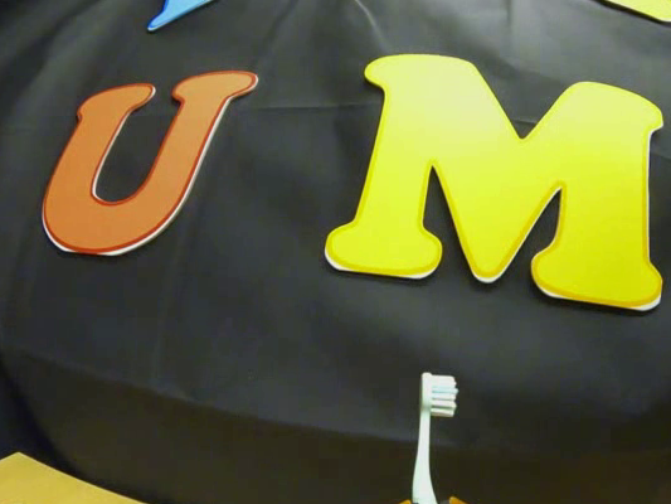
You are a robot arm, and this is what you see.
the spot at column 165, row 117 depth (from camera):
17.0 inches
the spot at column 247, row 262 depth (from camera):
14.2 inches
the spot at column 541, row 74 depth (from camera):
14.4 inches
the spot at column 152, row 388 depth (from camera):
13.7 inches
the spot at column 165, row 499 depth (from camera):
13.7 inches
